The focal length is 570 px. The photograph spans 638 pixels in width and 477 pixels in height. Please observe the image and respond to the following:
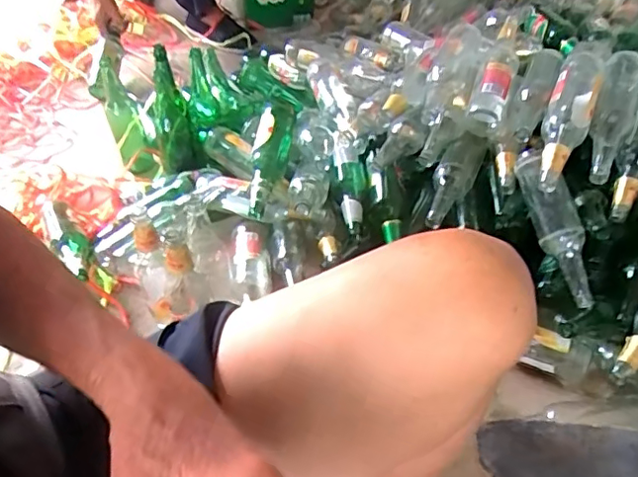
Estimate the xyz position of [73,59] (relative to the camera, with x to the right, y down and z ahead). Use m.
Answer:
(-0.764, -0.557, 1.814)

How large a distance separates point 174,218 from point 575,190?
28.46 inches

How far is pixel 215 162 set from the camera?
4.105 ft

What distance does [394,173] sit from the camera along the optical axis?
1091 mm

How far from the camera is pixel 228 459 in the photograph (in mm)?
253

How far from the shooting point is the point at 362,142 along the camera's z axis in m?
1.082

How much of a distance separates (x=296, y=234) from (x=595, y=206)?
1.855 ft

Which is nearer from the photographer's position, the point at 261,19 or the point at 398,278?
the point at 398,278

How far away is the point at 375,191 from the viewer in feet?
3.541

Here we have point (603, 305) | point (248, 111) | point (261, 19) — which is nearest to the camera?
point (603, 305)

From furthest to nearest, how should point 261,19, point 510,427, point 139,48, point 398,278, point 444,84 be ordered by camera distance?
1. point 261,19
2. point 139,48
3. point 444,84
4. point 510,427
5. point 398,278

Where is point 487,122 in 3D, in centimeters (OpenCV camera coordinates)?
(30.2, -20.7, 101.6)

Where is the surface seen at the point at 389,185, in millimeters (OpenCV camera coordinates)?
(138, -105, 1115)

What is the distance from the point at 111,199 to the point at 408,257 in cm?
101.7

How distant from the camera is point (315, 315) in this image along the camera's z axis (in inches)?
14.88

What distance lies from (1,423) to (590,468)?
477 mm

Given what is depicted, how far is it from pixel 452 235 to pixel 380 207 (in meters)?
0.674

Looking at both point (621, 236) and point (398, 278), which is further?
point (621, 236)

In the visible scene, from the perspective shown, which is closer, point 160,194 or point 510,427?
point 510,427

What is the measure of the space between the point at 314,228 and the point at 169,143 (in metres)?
0.400

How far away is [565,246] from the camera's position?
0.913 metres

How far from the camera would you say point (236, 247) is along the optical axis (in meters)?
1.104

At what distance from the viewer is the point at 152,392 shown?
0.276 m
